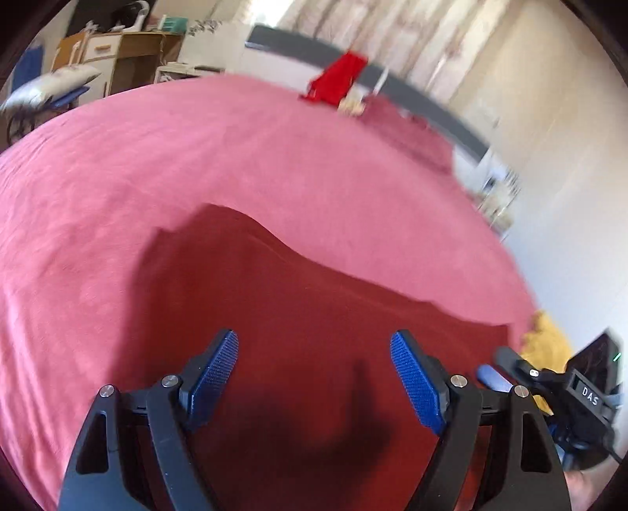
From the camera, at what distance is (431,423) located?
62 millimetres

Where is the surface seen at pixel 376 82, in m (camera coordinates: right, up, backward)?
(0.397, 1.156, -1.171)

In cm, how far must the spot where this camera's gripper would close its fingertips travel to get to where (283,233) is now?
17.8

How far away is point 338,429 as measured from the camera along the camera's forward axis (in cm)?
15.6

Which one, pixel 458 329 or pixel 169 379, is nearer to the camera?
pixel 169 379

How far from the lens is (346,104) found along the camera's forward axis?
113.9 centimetres

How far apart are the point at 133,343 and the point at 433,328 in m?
0.31

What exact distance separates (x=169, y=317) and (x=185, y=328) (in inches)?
0.67

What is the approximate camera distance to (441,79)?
3.545 feet

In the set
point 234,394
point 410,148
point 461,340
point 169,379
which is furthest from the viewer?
point 410,148

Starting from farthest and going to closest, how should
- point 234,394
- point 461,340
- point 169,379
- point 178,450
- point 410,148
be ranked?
point 410,148, point 461,340, point 234,394, point 169,379, point 178,450

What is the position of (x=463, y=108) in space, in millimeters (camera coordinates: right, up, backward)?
(1043, 1094, -1177)

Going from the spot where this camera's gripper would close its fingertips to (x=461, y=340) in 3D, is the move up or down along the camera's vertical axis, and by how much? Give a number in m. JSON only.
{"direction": "down", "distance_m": 0.064}

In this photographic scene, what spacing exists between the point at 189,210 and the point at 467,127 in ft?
5.96

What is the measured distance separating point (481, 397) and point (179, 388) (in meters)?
0.10

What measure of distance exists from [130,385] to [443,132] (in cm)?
183.9

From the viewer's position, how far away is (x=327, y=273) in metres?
0.27

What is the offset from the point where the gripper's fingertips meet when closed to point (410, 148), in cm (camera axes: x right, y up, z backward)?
(51.7, 65.7, -97.5)

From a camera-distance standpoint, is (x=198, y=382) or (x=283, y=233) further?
(x=283, y=233)

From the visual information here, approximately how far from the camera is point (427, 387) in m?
0.07

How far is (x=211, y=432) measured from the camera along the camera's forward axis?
123 millimetres

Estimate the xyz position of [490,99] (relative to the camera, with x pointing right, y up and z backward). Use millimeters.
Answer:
(1271, 1196, -1070)

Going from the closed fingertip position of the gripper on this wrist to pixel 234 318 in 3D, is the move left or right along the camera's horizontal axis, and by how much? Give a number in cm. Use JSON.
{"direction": "left", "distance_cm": 6.4}

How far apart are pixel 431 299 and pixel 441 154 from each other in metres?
1.24

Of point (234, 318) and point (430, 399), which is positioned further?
point (234, 318)

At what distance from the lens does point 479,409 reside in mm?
53

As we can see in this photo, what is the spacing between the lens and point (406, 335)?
108 millimetres
